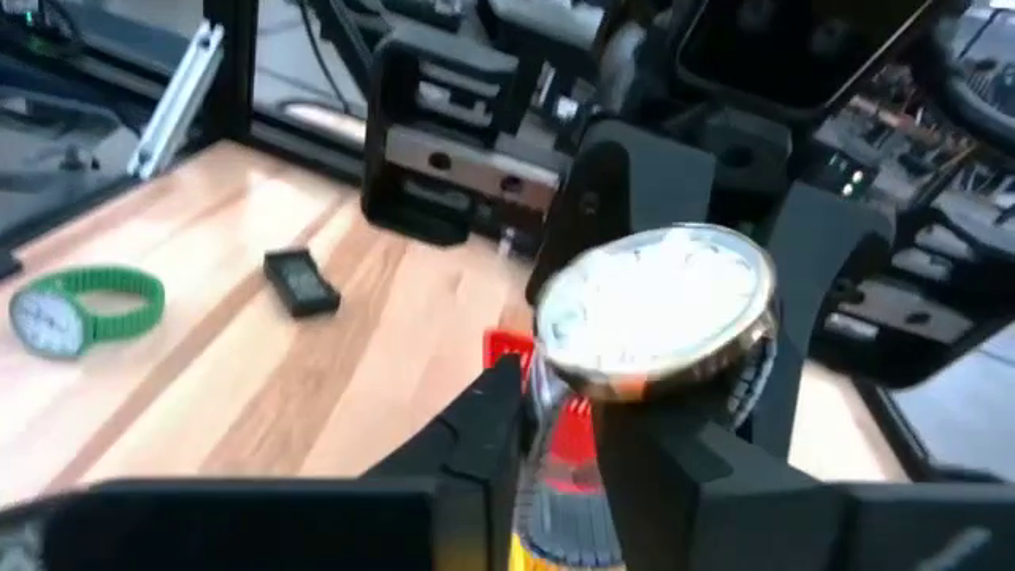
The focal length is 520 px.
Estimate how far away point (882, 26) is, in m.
0.12
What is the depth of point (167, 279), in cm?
35.7
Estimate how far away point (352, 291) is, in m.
0.41
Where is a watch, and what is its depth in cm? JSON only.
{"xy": [57, 330], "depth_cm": 28.1}
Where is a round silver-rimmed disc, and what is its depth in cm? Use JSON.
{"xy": [654, 308], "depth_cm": 8.5}
